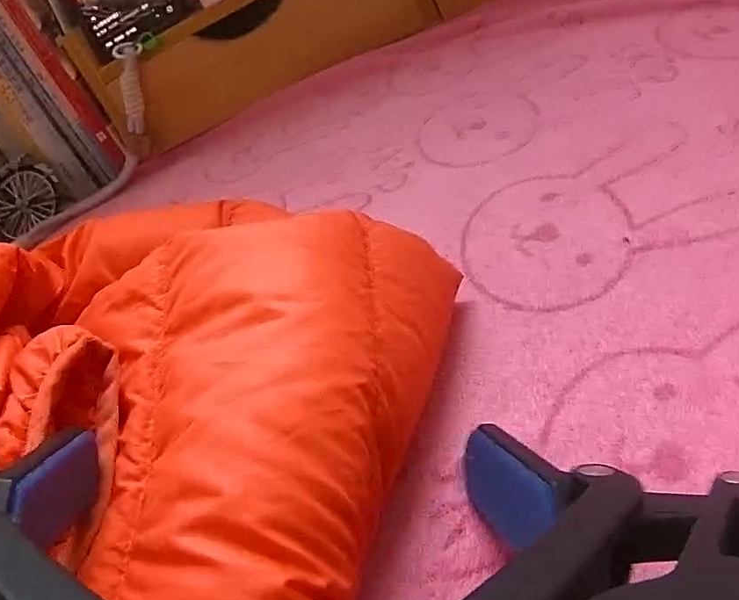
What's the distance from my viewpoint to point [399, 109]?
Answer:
I'd estimate 35.4 centimeters.
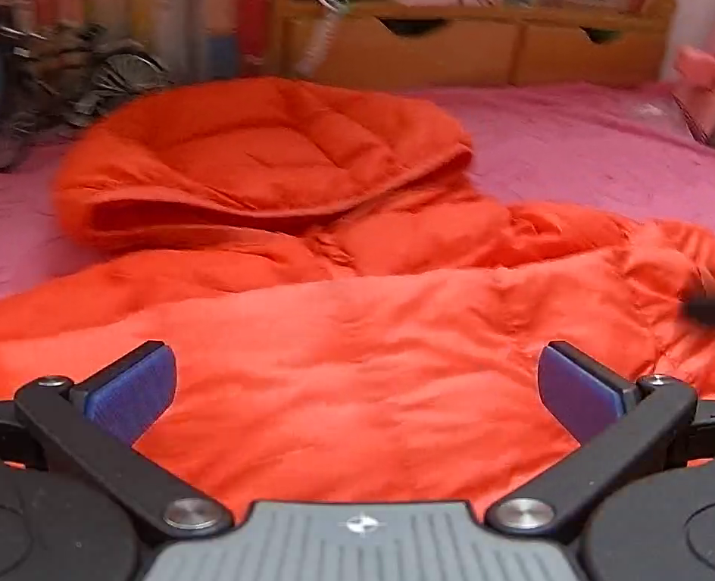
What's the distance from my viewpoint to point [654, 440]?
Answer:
I'd estimate 7.7 centimeters.
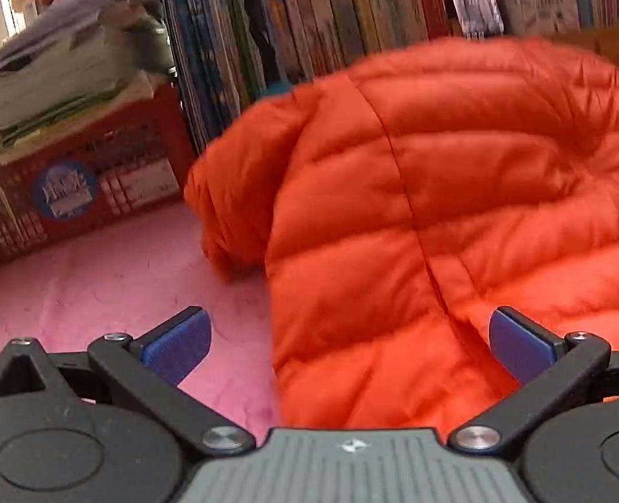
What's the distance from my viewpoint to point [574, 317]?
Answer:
I'd estimate 16.7 centimeters.
